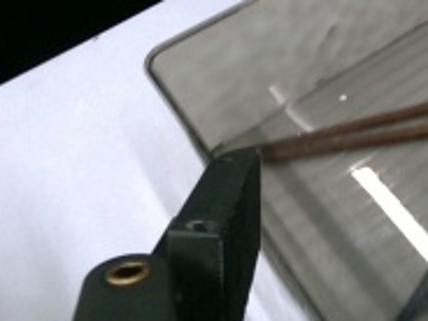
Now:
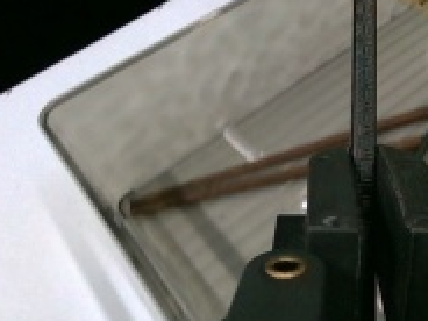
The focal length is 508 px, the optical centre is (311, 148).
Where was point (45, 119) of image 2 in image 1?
[150, 64]
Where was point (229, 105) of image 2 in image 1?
[322, 63]
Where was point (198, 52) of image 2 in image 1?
[300, 4]
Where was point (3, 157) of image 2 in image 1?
[91, 102]
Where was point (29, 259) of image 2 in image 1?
[119, 205]
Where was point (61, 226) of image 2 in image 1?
[150, 175]
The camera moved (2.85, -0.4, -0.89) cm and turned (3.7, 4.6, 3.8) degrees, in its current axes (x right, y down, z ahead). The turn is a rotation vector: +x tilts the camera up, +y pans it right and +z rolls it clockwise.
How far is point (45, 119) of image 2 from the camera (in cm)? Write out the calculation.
In image 1: (150, 64)
Lens distortion: small
With the camera's turn undone = (150, 64) rotated by (-3.7, -4.6, -3.8) degrees = (101, 108)
Disparity in x = 101 - 45 = 56 px
Pixels from centre = 101 - 311 = -210 px
Depth = (focal length * move right - pixels from centre * move ahead) / disparity = (508 * 2.85 - (-210) * (-0.89)) / 56 = (1447.8 - 186.9) / 56 = 1260.9 / 56 = 22.5 cm
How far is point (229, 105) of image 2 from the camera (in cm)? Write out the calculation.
In image 1: (322, 63)
Lens distortion: small
With the camera's turn undone = (322, 63) rotated by (-3.7, -4.6, -3.8) degrees = (277, 97)
Disparity in x = 277 - 229 = 48 px
Pixels from centre = 277 - 311 = -34 px
Depth = (focal length * move right - pixels from centre * move ahead) / disparity = (508 * 2.85 - (-34) * (-0.89)) / 48 = (1447.8 - 30.26) / 48 = 1417.54 / 48 = 29.5 cm
